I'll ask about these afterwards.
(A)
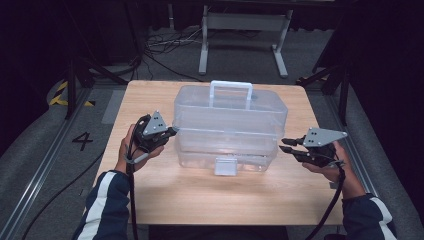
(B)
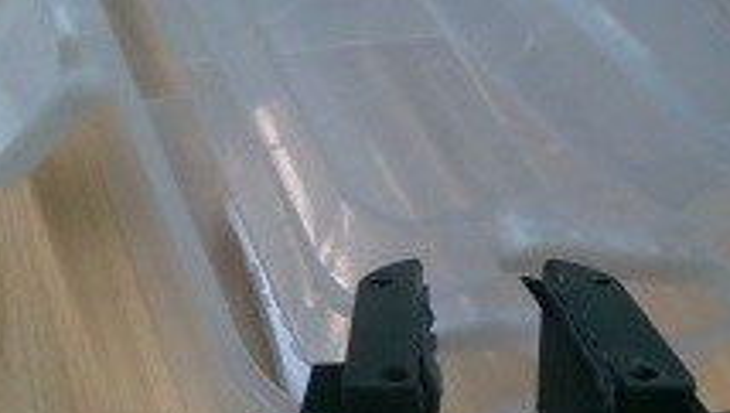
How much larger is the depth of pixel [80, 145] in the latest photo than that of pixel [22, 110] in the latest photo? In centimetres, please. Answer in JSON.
{"result_cm": 8.4}
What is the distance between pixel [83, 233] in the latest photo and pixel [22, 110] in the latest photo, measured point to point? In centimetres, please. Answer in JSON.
{"result_cm": 6.9}
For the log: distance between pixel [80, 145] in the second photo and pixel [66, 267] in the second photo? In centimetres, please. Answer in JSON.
{"result_cm": 5.6}
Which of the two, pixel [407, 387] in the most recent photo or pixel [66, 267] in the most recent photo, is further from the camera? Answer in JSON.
{"result": "pixel [66, 267] in the most recent photo"}
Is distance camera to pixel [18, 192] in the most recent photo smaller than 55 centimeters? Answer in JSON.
{"result": true}
